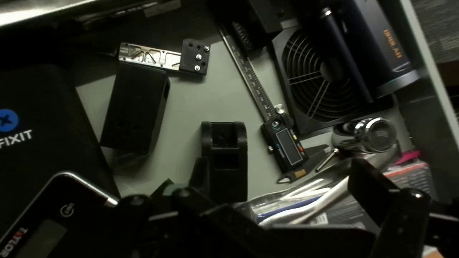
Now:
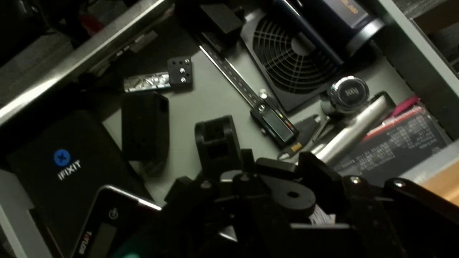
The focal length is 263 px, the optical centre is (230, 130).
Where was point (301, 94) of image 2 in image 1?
[318, 120]
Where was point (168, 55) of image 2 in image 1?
[183, 33]
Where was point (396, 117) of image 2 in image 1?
[402, 167]
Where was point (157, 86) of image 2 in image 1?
[162, 65]
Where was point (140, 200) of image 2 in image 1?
[108, 198]
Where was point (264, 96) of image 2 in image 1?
[281, 112]
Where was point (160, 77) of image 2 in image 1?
[168, 56]
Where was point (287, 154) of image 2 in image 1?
[289, 178]
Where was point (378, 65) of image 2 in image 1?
[391, 112]
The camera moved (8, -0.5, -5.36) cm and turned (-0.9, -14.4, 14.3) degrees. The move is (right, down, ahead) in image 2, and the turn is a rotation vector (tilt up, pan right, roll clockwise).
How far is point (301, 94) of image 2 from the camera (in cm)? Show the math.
In image 1: (318, 120)
Lens distortion: small
Without the rotation = (318, 120) rotated by (0.9, 14.4, -14.3) degrees = (393, 81)
Parallax in x = 393 - 301 = 92 px
Pixels from centre = 393 - 230 = 163 px
Depth = (focal length * move right - pixels from centre * move ahead) / parallax = (263 * 8 - 163 * (-5.36)) / 92 = (2104 - (-873.68)) / 92 = 2977.68 / 92 = 32.4 cm
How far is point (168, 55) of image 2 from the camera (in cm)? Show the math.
In image 1: (183, 33)
Lens distortion: small
Without the rotation = (183, 33) rotated by (0.9, 14.4, -14.3) degrees = (226, 37)
Parallax in x = 226 - 168 = 58 px
Pixels from centre = 226 - 230 = -4 px
Depth = (focal length * move right - pixels from centre * move ahead) / parallax = (263 * 8 - (-4) * (-5.36)) / 58 = (2104 - 21.44) / 58 = 2082.56 / 58 = 35.9 cm
